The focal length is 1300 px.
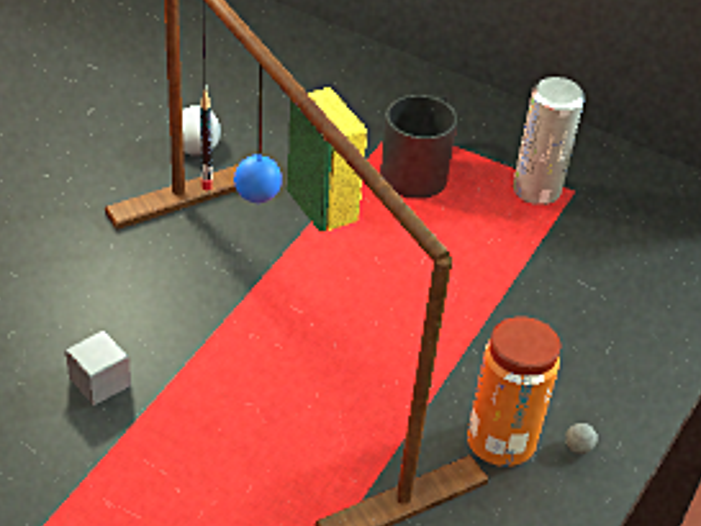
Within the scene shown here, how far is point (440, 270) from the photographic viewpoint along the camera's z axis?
930 millimetres

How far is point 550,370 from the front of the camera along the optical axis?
3.605 ft

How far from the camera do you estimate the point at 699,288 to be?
1362mm

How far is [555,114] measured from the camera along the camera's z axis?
1.355 m

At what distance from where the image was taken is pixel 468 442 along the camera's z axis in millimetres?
1182

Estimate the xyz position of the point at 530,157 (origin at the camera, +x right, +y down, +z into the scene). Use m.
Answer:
(0.189, -0.109, 1.402)

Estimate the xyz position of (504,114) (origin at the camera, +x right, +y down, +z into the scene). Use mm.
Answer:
(179, -172, 1559)

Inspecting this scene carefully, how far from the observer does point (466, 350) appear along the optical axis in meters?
1.276

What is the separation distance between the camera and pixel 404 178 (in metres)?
1.420

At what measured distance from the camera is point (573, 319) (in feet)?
4.322

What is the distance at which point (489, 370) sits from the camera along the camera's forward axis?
110.5 centimetres
